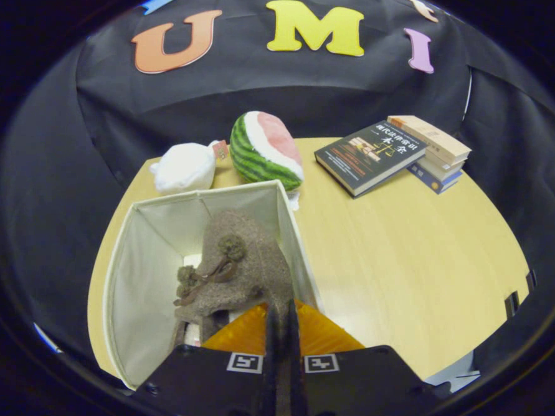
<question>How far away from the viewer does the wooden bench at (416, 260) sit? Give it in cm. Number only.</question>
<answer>29.1</answer>
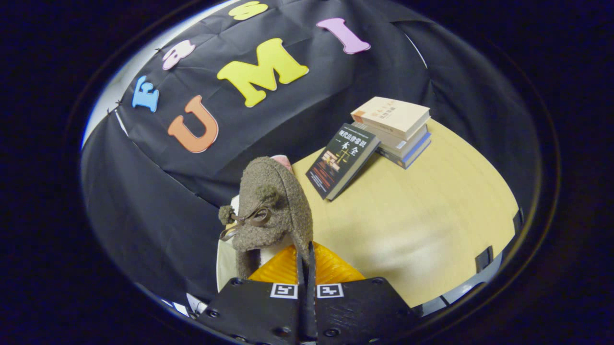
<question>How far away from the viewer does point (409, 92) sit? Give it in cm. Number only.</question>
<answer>64.7</answer>
